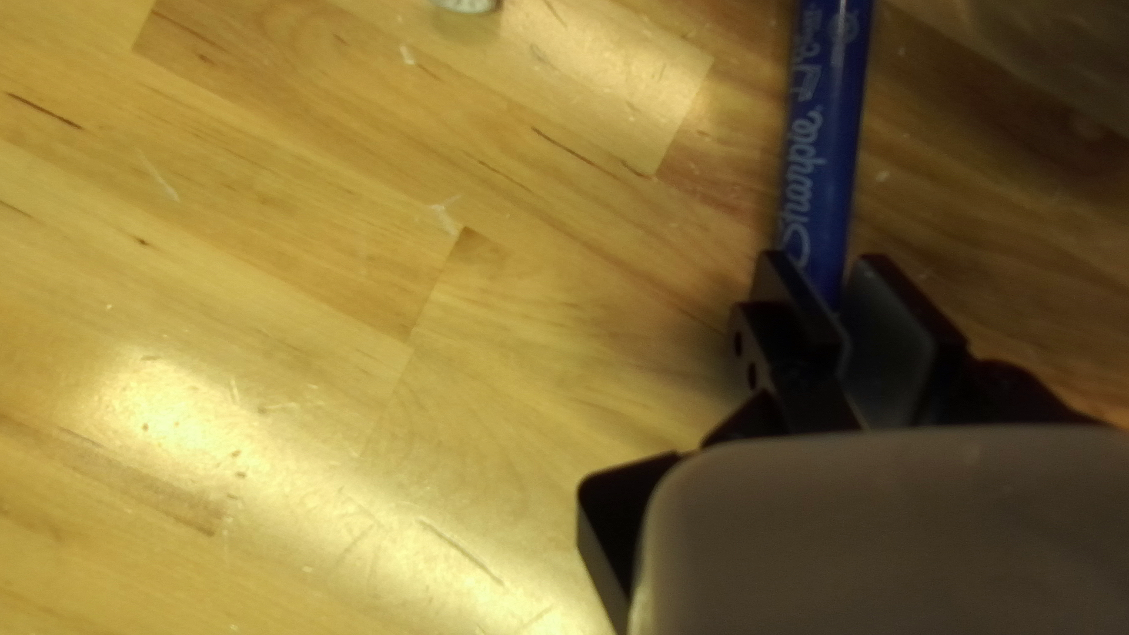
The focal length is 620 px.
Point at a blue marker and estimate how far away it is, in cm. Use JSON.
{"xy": [825, 167], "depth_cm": 15.0}
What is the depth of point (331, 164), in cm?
16.3
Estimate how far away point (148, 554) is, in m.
0.167
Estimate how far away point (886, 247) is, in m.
0.169
